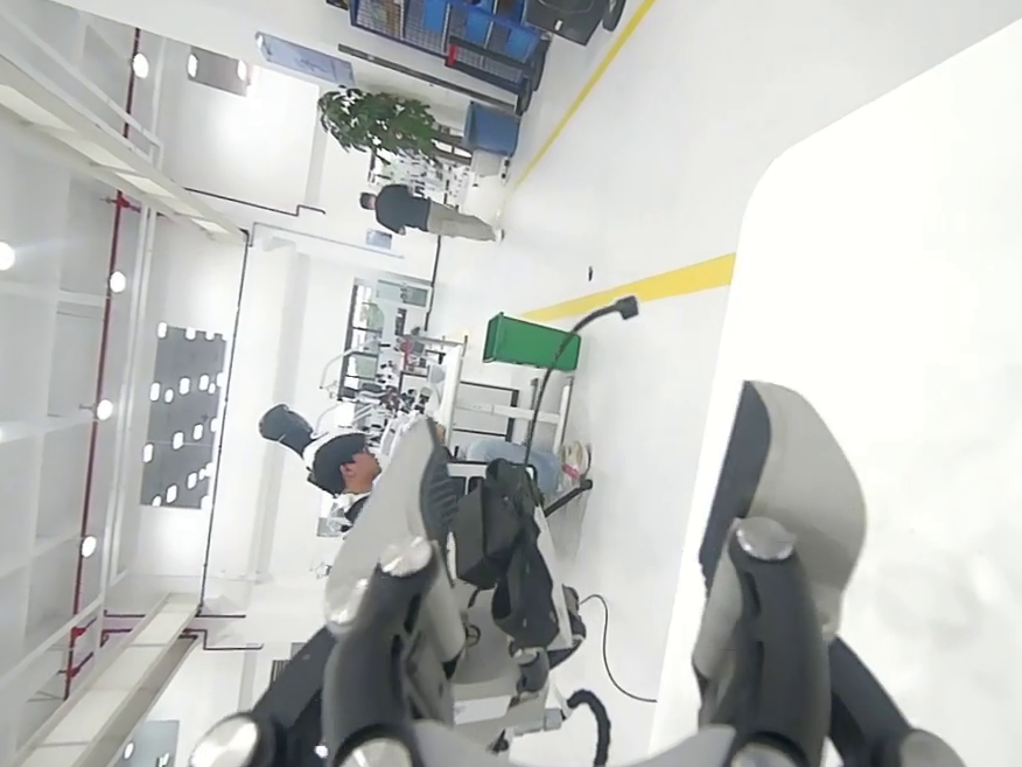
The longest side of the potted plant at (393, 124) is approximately 1.24 metres.
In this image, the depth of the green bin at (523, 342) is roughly 2.69 metres.
